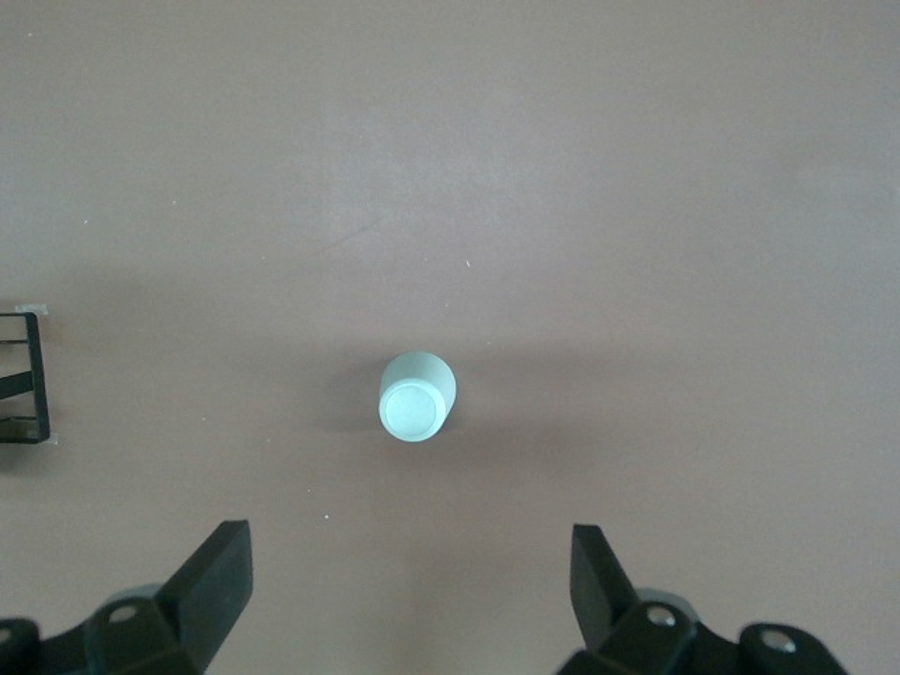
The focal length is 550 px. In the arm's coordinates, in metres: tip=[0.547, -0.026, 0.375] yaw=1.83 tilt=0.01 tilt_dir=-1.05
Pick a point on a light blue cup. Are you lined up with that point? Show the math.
Light blue cup: at (416, 380)
Where the gripper would land: (442, 354)
Offset right in the picture ≈ -0.020 m
Offset up in the picture ≈ -0.010 m
Picture right, in the arm's axes = (cos(yaw), sin(yaw)) = (cos(1.83), sin(1.83)) = (-0.256, 0.967)
Picture up, in the arm's axes = (-sin(yaw), cos(yaw)) = (-0.967, -0.256)
Move = offset right × picture right + offset up × picture up = -0.020 × (-0.256, 0.967) + (-0.010) × (-0.967, -0.256) = (0.015, -0.017) m
Target = tip + move = (0.547, -0.026) + (0.015, -0.017) = (0.562, -0.043) m
Length of the move = √(0.015² + (-0.017)²) = 0.023 m
Lined up (within 0.02 m)? 0.023 ≥ 0.02, so no
